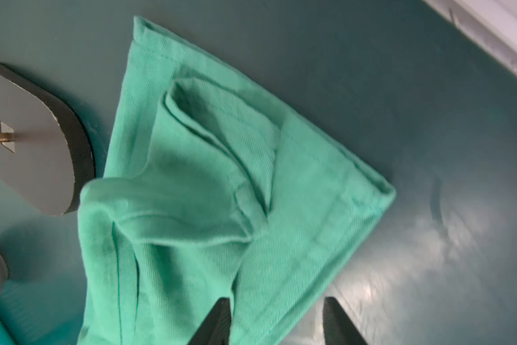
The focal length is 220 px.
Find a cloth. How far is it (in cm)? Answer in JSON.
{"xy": [233, 206], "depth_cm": 16.1}
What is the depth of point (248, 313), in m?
0.194
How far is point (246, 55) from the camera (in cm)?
15.1
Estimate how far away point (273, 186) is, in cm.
16.0
